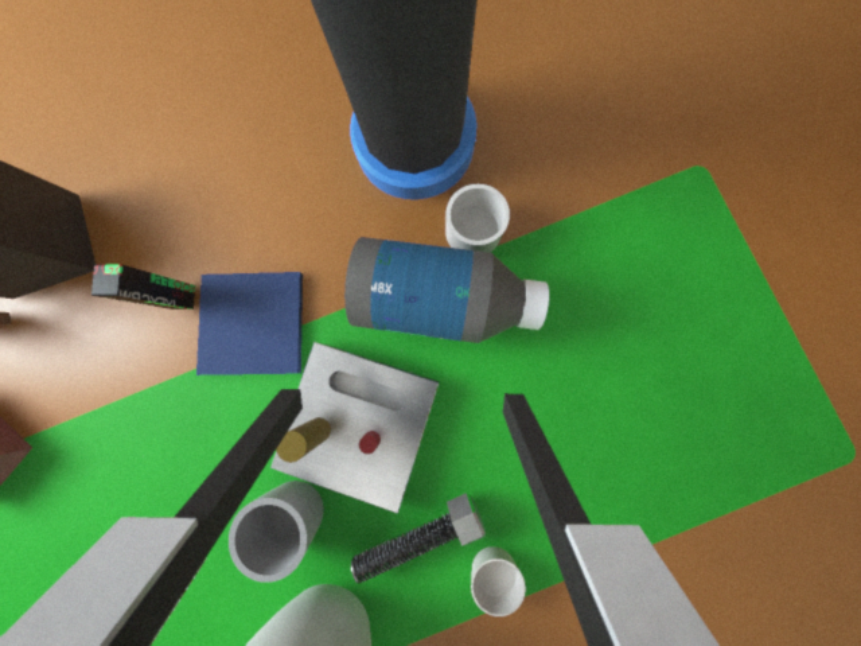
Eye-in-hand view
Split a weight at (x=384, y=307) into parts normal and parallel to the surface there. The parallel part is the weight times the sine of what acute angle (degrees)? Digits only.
37

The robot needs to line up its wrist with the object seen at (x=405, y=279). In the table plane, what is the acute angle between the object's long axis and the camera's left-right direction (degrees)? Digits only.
8

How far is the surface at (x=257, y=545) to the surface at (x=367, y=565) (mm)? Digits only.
70

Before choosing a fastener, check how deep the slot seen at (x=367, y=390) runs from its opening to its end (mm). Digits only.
11

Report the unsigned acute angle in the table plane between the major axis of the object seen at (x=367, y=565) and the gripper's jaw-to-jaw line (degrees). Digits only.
26

